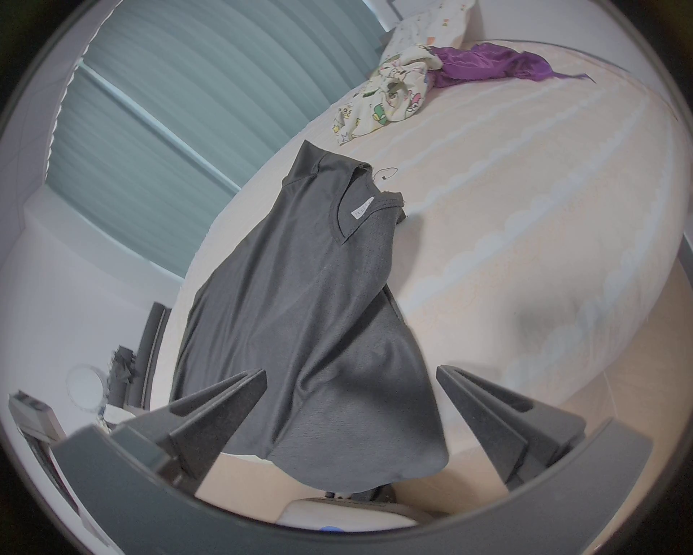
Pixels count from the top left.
Q1. Is pixel (454, 398) nearer the camera than pixel (179, 240) is?
[a] Yes [b] No
A1. a

Q2. For this image, determine the depth of pixel (249, 208).
[a] 0.269 m [b] 2.833 m [c] 1.292 m [d] 0.589 m
A2. d

Q3. Depth estimate for pixel (206, 151), please.
[a] 1.127 m [b] 2.206 m [c] 0.576 m [d] 0.294 m
A3. a

Q4. Give me the difference in range between pixel (325, 171) and pixel (388, 371), the first being farther.
[a] 0.370 m [b] 0.202 m
A4. b

Q5. Say the depth of pixel (446, 367).
[a] 0.043 m [b] 0.021 m [c] 0.087 m
A5. c

